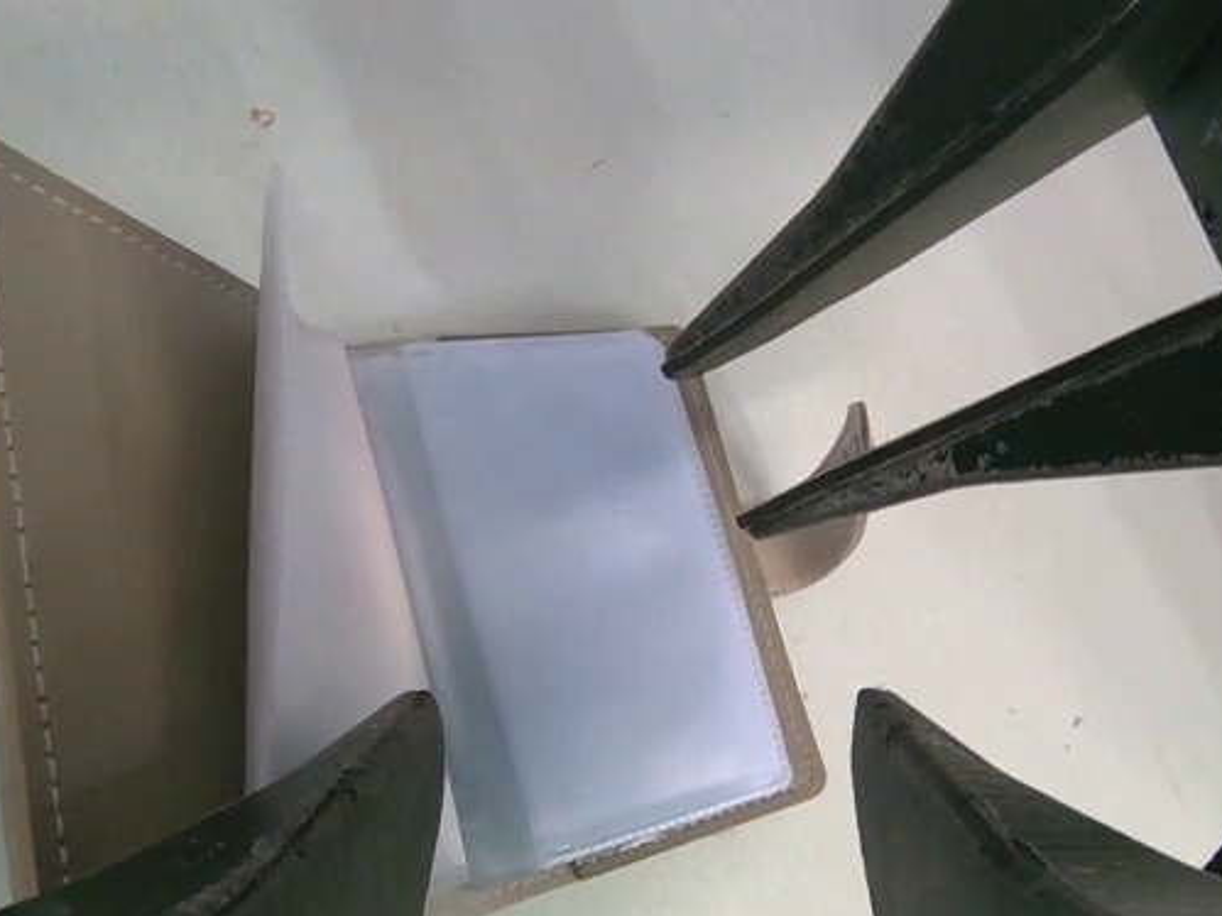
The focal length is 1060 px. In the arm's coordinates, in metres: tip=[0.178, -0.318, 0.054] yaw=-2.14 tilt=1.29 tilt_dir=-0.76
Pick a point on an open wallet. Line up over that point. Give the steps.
Open wallet: pixel (79, 488)
Spot straight below the gripper: (526, 761)
Offset right in the image ≈ -0.075 m
Offset up in the image ≈ 0.015 m
Image right, in the arm's axes = (cos(yaw), sin(yaw)) = (cos(-2.14), sin(-2.14)) = (-0.539, -0.842)
Image up, in the arm's axes = (-sin(yaw), cos(yaw)) = (0.842, -0.539)
Move = offset right · image right + offset up · image up = -0.075 · (-0.539, -0.842) + 0.015 · (0.842, -0.539) = (0.053, 0.055) m
Target = tip + move = (0.178, -0.318) + (0.053, 0.055) = (0.231, -0.263) m
Length of the move = √(0.053² + 0.055²) = 0.076 m
Lined up before moving (within 0.02 m)? 0.076 ≥ 0.02, so no
